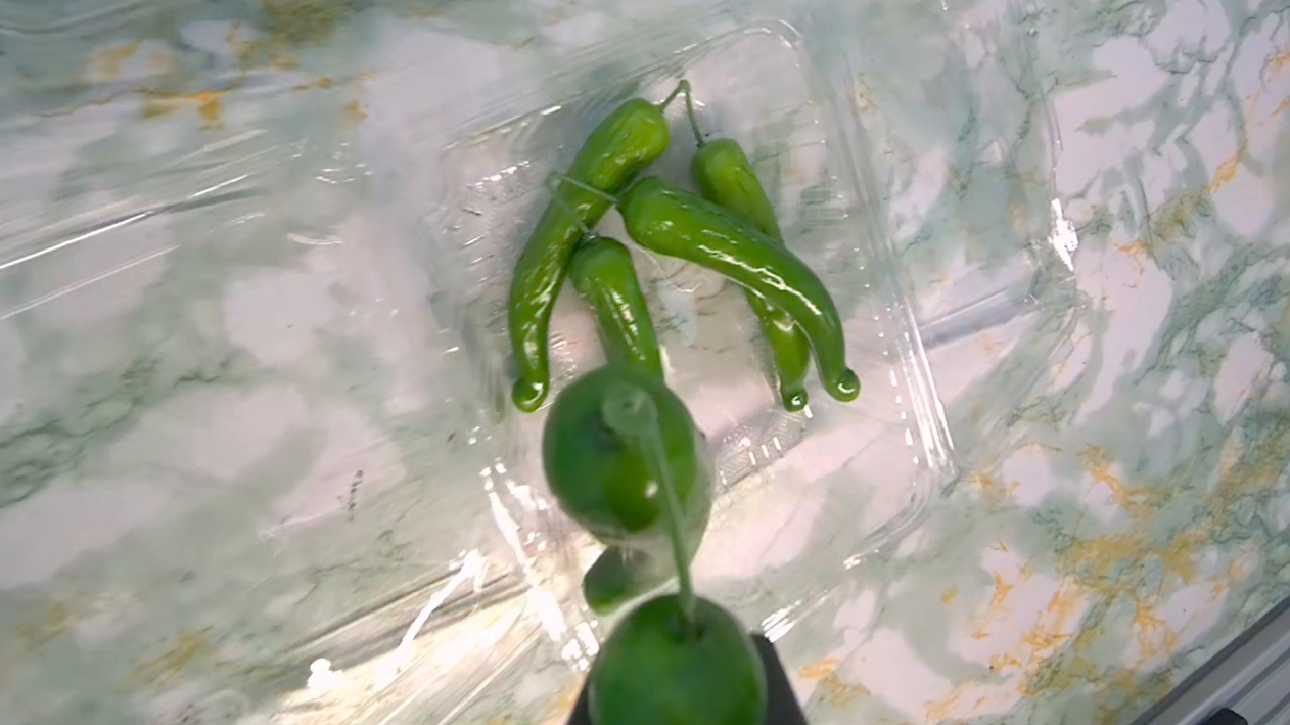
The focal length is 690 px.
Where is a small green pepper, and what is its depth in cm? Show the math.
Pixel: (682, 226)
Edge pixels: (633, 184), (845, 350)
Apparent size = sqrt((845 - 633)^2 + (350 - 184)^2) = 269 px
Real size ≈ 8.9 cm
Distance = focal length * real size / apparent size = 690 * 8.9 / 269 = 22.8 cm
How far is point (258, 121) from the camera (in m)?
0.194
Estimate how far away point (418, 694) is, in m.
0.227
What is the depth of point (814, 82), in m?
0.261
